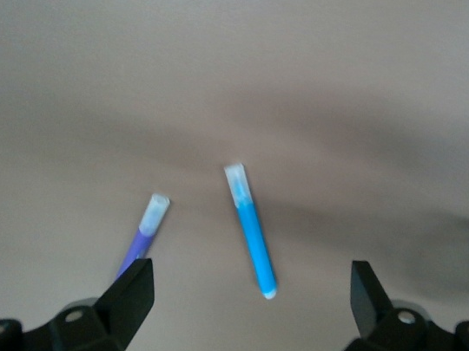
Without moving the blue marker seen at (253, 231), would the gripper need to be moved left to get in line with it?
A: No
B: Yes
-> B
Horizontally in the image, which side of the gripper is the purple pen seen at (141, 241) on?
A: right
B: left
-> B
